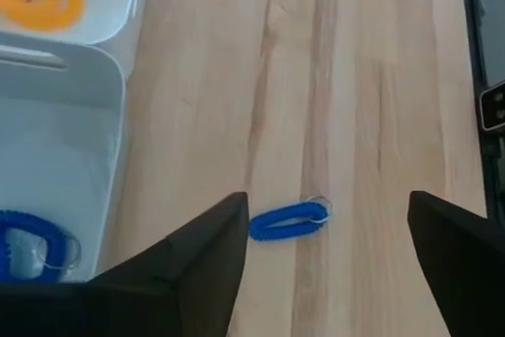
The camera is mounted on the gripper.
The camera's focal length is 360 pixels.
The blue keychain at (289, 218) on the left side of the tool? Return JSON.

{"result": true}

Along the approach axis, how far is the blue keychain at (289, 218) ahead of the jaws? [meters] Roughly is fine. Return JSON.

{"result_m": 0.15}

